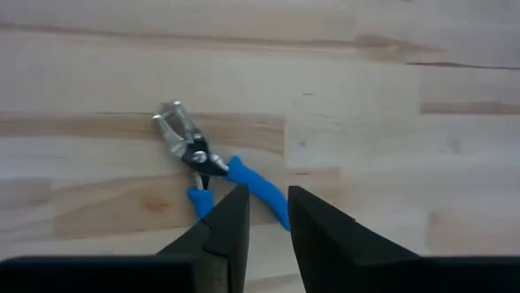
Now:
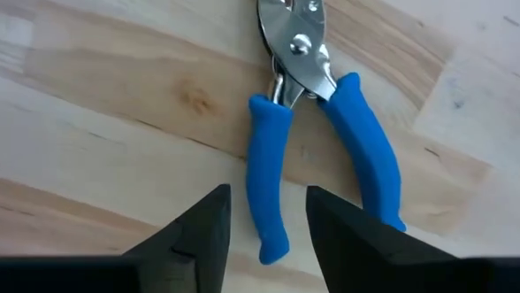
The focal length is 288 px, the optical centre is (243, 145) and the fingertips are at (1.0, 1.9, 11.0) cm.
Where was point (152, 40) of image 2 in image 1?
[120, 185]
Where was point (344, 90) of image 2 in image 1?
[232, 167]
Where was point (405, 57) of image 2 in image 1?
[261, 133]
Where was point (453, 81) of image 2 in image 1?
[293, 133]
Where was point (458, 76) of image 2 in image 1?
[294, 130]
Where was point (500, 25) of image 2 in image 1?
[303, 98]
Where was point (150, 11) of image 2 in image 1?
[113, 171]
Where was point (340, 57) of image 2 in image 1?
[227, 148]
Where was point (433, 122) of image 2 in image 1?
[295, 158]
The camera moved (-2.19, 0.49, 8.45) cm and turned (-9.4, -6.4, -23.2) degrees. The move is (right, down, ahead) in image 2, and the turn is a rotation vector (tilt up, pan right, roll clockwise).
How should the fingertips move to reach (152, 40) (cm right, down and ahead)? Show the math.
In image 1: (120, 185)
Lens distortion: small
With the camera's turn undone = (120, 185) rotated by (9.4, 6.4, 23.2) degrees = (159, 95)
Parallax in y = 95 − 40 = 55 px
Pixels from centre = 95 − 145 = -50 px
Depth = (focal length × move down − pixels from centre × move ahead) ÷ parallax = (288 × 0.49 − (-50) × 8.45) ÷ 55 = (141.12 − (-422.5)) ÷ 55 = 563.62 ÷ 55 = 10.2 cm
Right of the camera = (x − centre x) × depth ÷ focal length = (152 − 243) × 10.2 ÷ 288 = -3.2 cm
Down from the camera = (y − centre y) × depth ÷ focal length = (40 − 145) × 10.2 ÷ 288 = -3.7 cm
Offset = (right, down, depth) − fingertips = (-3.2, -3.7, 10.2) − (1.0, 1.9, 11.0) = (-4.2, -5.6, -0.8) cm
Would the fingertips close on that exact spot? no
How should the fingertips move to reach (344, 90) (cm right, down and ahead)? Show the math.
In image 1: (232, 167)
Lens distortion: small
With the camera's turn undone = (232, 167) rotated by (9.4, 6.4, 23.2) degrees = (265, 121)
Parallax in x = 265 − 344 = -79 px
Pixels from centre = 265 − 243 = 22 px
Depth = (focal length × move right − pixels from centre × move ahead) ÷ parallax = (288 × (-2.19) − 22 × 8.45) ÷ (-79) = (-630.72 − 185.9) ÷ (-79) = -816.62 ÷ (-79) = 10.3 cm
Right of the camera = (x − centre x) × depth ÷ focal length = (344 − 243) × 10.3 ÷ 288 = 3.6 cm
Down from the camera = (y − centre y) × depth ÷ focal length = (90 − 145) × 10.3 ÷ 288 = -2.0 cm
Offset = (right, down, depth) − fingertips = (3.6, -2.0, 10.3) − (1.0, 1.9, 11.0) = (2.6, -3.9, -0.7) cm
Would the fingertips close on that exact spot? no
